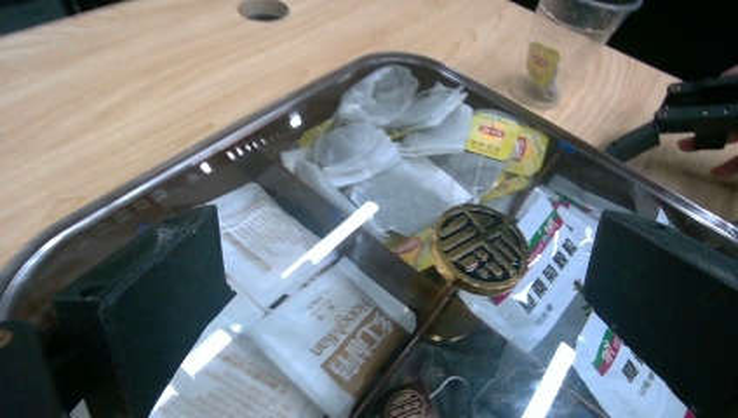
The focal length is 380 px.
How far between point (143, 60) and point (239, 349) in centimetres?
27.2

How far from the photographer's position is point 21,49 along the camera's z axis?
29.6 centimetres

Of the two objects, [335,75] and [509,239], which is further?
[335,75]

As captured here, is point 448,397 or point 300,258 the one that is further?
point 300,258

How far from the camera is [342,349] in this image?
0.15m

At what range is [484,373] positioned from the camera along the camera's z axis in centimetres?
14.4

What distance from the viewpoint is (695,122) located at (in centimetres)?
25.6

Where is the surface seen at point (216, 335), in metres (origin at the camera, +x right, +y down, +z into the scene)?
(-0.061, 0.050, 0.151)

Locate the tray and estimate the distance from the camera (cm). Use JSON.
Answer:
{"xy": [261, 131], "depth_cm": 19.4}

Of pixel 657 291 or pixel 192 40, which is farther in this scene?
pixel 192 40

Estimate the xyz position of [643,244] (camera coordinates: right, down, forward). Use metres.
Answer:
(0.055, 0.007, 0.076)

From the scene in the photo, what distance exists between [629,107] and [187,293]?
0.41 metres

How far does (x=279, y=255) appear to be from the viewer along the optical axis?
18.2cm

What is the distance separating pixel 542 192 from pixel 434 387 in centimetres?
12.5

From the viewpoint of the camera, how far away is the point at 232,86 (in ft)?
0.98

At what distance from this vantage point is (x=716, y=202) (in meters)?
0.29

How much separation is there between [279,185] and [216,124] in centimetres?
10.8

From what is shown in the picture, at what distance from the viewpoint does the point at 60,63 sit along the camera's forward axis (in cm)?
29.2
